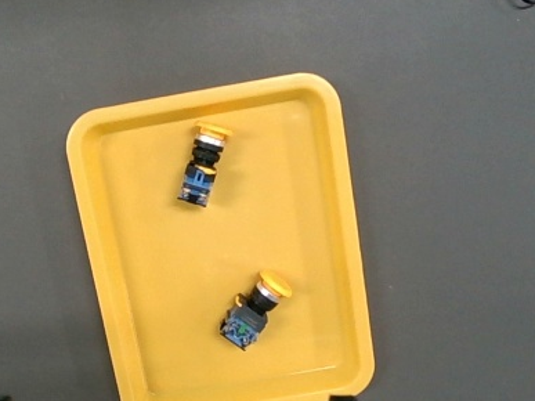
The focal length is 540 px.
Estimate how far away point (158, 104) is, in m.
0.505
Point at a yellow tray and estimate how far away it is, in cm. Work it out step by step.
Location: (172, 262)
Edges: (94, 275), (356, 230)
Apparent size = √((356 − 94)² + (275 − 230)²) = 266 px
Physical size ≈ 26.2 cm
Depth = focal length × physical size / apparent size = 540 × 26.2 / 266 = 53.2 cm
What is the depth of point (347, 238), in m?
0.525
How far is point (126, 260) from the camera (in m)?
0.560
